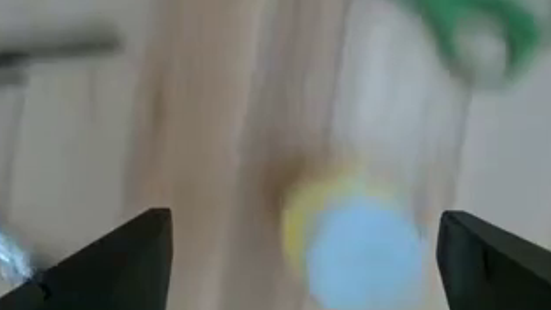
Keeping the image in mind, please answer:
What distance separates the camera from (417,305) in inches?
9.24

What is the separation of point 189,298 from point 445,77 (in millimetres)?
135

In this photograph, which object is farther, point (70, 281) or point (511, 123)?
point (511, 123)

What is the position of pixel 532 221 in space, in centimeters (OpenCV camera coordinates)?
(10.4, 2.7, 23.6)

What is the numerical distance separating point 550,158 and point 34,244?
210 millimetres

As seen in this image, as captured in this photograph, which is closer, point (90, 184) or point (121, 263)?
point (121, 263)

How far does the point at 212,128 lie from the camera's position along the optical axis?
0.223m

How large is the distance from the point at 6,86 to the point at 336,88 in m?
0.130

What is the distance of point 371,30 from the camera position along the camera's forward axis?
0.225 meters

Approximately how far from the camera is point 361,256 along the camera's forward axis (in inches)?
4.98

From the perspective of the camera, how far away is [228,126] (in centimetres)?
22.4

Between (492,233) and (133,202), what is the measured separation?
158mm

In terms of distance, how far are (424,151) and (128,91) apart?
0.120 meters

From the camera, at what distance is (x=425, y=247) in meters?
0.233

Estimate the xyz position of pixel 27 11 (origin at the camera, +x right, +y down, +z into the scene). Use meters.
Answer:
(-0.097, -0.056, 0.214)

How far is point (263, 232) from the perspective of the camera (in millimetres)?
228

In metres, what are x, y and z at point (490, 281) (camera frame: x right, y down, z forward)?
(0.033, 0.019, 0.089)

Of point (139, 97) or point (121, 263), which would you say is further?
point (139, 97)

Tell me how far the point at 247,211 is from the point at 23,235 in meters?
0.089

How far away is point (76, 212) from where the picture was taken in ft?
0.726

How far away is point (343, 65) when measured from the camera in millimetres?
226
